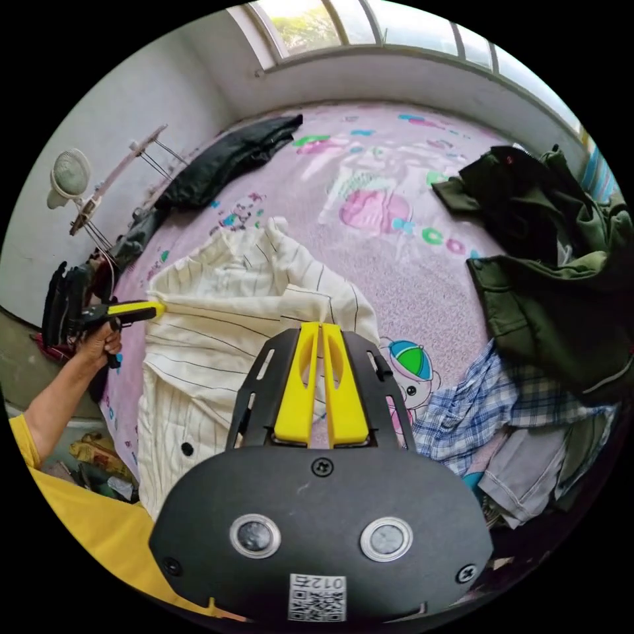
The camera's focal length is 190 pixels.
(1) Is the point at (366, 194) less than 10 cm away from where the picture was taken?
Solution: nope
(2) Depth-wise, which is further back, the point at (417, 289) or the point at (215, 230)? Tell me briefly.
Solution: Looks like the point at (215, 230).
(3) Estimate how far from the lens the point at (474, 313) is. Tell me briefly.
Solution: 19.9 cm, roughly.
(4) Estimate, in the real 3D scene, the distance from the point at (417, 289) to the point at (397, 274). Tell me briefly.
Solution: Around 3.5 cm, point to point.
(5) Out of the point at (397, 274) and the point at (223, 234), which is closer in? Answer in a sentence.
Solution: That's the point at (397, 274).
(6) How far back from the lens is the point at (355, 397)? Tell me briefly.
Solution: Depth: 7.1 cm.
